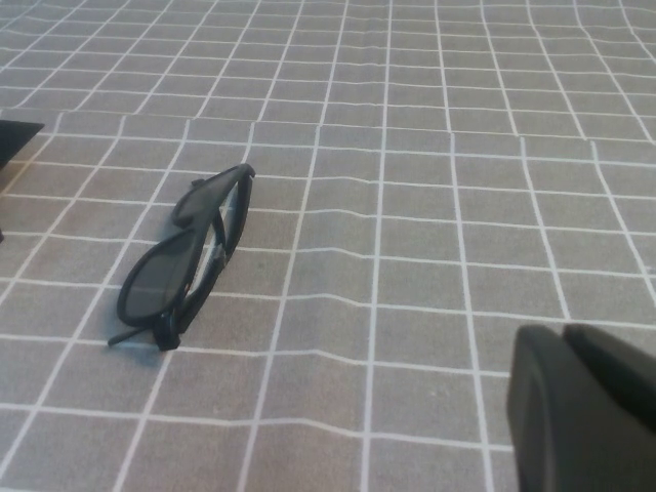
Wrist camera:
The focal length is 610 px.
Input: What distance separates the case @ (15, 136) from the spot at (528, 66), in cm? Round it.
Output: 44 centimetres.
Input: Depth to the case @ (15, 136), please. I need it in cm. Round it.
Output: 42 centimetres.
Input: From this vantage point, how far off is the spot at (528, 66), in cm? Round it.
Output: 58 centimetres.
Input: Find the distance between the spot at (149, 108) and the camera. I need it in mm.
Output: 500 millimetres.
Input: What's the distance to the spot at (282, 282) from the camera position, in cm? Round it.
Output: 34 centimetres.
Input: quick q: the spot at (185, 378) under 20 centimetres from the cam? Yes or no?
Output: No.
